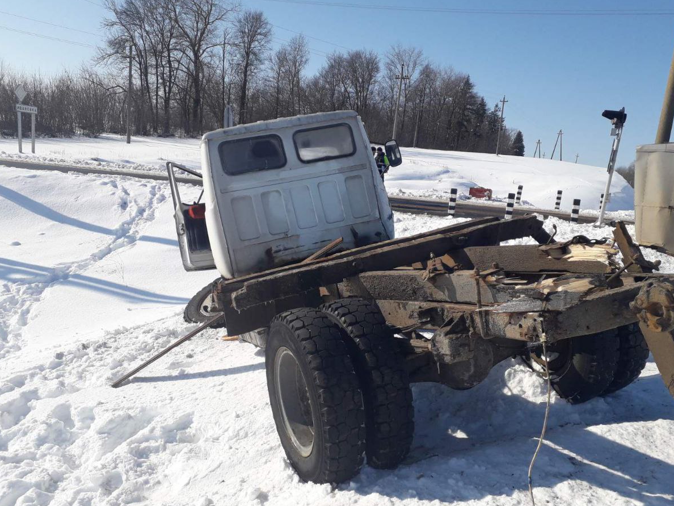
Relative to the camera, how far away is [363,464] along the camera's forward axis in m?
3.29

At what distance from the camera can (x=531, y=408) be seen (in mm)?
3963

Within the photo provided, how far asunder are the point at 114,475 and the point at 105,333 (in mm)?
3371

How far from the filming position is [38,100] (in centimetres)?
4178

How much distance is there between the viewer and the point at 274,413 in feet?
12.2

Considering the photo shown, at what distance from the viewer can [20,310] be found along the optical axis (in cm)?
805

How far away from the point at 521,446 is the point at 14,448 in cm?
353

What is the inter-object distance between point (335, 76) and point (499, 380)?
68205 millimetres

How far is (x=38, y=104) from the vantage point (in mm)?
41745

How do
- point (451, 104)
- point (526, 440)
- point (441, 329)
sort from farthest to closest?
point (451, 104), point (526, 440), point (441, 329)

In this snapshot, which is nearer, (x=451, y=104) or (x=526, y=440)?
(x=526, y=440)

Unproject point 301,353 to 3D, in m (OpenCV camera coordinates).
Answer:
(-0.20, 0.57, 3.14)

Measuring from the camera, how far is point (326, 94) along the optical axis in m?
68.1

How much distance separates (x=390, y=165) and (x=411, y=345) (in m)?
3.43

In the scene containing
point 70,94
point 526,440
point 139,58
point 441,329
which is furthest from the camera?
point 139,58

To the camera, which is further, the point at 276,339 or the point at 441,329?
the point at 276,339

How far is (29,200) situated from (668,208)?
44.5 feet

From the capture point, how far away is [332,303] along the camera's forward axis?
11.3 ft

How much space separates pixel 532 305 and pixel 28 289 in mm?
8727

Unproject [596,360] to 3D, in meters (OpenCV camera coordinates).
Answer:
(1.74, 0.72, 3.68)

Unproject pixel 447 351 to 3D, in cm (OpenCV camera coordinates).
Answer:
(54, 48, 270)

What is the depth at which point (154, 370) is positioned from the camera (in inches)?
218

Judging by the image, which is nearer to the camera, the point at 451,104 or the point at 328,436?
the point at 328,436
